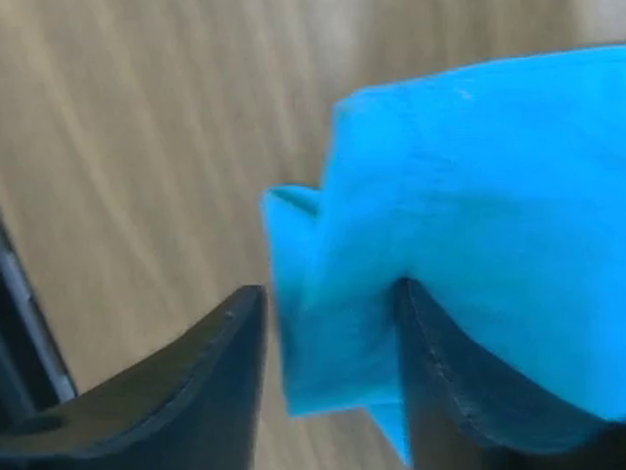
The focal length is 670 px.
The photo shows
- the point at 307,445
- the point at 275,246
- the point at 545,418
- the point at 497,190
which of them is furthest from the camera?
the point at 307,445

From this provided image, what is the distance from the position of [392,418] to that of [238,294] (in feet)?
0.186

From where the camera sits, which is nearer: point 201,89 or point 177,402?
point 177,402

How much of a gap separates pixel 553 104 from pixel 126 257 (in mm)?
109

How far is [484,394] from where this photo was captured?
83 millimetres

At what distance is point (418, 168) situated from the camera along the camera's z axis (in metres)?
0.134

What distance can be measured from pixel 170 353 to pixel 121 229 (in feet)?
0.243

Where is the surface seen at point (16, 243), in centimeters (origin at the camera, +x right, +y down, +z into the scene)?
(-7.8, 0.2, 18.2)

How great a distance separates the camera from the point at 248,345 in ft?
0.410

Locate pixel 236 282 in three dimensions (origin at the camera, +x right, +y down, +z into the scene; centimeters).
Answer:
(-1.8, 1.2, 16.6)

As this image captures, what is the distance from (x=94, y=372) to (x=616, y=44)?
15.9cm

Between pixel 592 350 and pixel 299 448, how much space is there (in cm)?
8.5

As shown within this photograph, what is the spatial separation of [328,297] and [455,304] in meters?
0.028

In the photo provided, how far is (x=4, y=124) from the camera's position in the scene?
0.539 ft

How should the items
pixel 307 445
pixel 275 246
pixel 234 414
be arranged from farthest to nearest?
pixel 307 445 > pixel 275 246 > pixel 234 414

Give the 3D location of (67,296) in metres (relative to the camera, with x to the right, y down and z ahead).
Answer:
(-0.066, 0.016, 0.185)

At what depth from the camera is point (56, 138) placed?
162 millimetres

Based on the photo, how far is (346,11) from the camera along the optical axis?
0.420 feet

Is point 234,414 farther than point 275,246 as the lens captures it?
No

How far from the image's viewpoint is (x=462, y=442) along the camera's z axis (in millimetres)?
65

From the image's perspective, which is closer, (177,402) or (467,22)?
(177,402)

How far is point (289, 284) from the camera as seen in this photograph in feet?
0.508

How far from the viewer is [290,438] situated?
186 mm
